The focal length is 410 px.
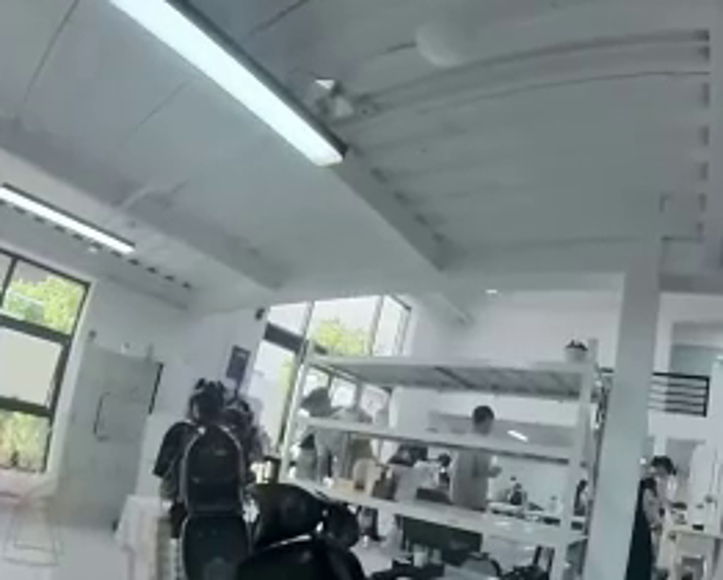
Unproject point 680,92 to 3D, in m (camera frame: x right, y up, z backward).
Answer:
(1.122, 0.879, -1.343)

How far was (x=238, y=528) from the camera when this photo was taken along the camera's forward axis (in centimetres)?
183.7

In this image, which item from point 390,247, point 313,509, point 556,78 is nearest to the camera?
point 313,509

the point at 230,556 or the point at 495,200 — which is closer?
the point at 230,556

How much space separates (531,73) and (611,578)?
2.418 meters

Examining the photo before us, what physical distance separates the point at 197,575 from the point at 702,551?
3.992 meters

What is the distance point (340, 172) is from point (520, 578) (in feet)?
8.558

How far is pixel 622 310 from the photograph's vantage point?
208.3cm

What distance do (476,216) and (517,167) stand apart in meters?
0.585

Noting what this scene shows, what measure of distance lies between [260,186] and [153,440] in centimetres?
305.2

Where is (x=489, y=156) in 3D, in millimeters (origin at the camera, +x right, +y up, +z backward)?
(614, 717, -2174)

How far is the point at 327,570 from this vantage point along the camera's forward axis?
46.68 inches

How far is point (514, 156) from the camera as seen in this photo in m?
2.104

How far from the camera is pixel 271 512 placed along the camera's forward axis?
3.508ft

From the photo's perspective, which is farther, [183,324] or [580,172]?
[183,324]

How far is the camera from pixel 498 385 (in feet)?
7.923

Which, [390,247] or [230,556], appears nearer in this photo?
[230,556]

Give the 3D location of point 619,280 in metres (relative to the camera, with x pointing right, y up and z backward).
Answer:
(1.510, 0.141, -2.248)

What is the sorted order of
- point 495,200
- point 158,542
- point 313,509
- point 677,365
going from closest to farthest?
point 313,509 < point 158,542 < point 495,200 < point 677,365

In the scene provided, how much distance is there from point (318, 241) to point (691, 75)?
9.222 ft

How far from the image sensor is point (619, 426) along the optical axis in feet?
5.941

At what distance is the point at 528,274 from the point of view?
2634 millimetres

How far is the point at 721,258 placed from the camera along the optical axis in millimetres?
1872
